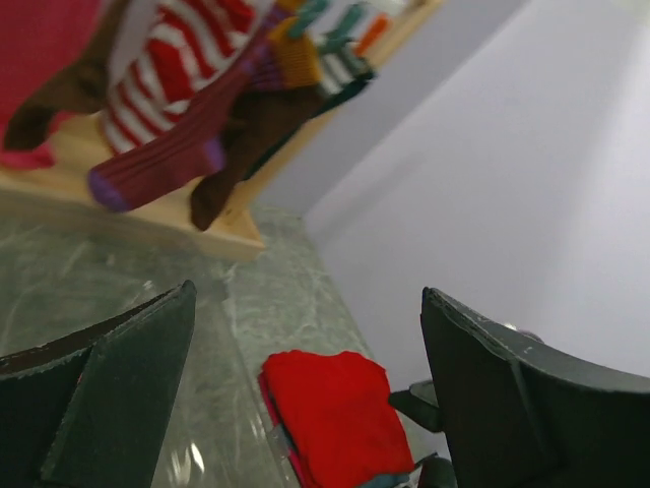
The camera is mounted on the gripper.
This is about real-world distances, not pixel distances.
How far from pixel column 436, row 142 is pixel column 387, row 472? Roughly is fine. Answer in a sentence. The vector from pixel column 387, row 472 to pixel column 436, row 142 has a length of 748 mm.
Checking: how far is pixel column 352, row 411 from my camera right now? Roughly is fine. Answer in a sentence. Relative to the camera, pixel column 352, row 411 sits at a depth of 664 mm.
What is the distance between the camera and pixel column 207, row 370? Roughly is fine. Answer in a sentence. In this image, the depth of pixel column 207, row 370 is roughly 560 mm.
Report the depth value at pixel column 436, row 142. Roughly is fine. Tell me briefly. The depth of pixel column 436, row 142 is 1002 mm.
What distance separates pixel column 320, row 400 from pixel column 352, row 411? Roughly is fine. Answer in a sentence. Pixel column 320, row 400 and pixel column 352, row 411 sit about 72 mm from each other.
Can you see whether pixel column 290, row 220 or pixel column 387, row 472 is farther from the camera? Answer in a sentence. Comparing how far pixel column 290, row 220 and pixel column 387, row 472 are from the camera, the farther is pixel column 290, row 220.
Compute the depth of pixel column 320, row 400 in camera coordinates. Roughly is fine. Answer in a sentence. From where the picture was taken, pixel column 320, row 400 is about 630 mm away.
